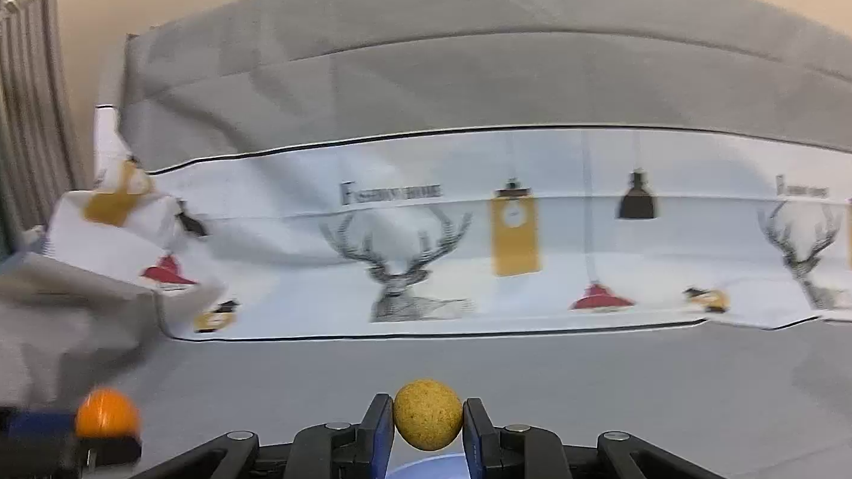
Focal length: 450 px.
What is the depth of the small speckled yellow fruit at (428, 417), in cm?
14.6
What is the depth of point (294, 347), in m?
0.488
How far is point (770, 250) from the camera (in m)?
0.526
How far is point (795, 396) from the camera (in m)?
0.346
